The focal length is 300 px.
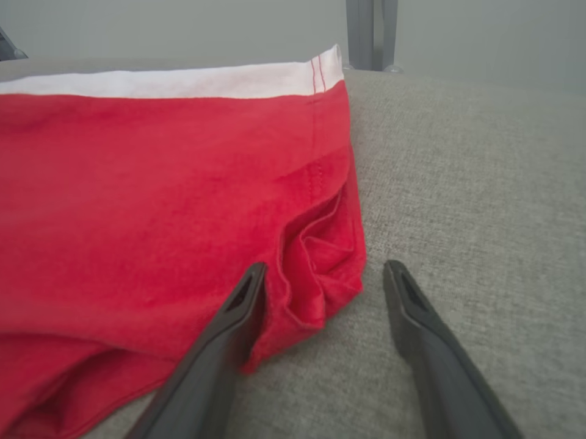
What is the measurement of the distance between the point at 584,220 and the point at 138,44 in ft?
2.650

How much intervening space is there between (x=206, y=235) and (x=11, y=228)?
7.7 centimetres

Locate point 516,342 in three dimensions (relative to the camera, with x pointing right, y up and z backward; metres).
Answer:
(0.061, -0.034, -0.076)

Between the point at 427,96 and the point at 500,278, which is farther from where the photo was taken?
the point at 427,96

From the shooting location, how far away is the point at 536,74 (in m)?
0.365

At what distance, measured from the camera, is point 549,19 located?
0.317 meters

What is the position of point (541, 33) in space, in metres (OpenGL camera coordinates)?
(0.304, 0.230, -0.331)

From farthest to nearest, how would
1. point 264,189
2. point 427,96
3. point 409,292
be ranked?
point 427,96 > point 264,189 > point 409,292

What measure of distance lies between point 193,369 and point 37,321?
0.060 metres

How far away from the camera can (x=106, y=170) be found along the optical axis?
0.142m

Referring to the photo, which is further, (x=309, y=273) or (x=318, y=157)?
(x=318, y=157)

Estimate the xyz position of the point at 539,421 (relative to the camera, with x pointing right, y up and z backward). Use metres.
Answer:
(0.058, -0.048, -0.064)

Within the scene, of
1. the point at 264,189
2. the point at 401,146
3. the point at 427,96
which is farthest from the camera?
the point at 427,96

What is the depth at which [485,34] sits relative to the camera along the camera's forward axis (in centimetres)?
36.4

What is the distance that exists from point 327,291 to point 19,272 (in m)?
0.104

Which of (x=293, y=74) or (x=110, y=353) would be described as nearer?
(x=110, y=353)

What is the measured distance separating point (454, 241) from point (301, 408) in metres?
0.072

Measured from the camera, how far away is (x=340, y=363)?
0.265 feet

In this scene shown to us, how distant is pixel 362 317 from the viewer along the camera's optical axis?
0.088 m

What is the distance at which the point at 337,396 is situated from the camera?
0.249 ft

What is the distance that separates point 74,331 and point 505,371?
118 millimetres

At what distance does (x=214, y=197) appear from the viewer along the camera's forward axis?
0.394 ft

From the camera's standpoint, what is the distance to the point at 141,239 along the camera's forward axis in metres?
0.111
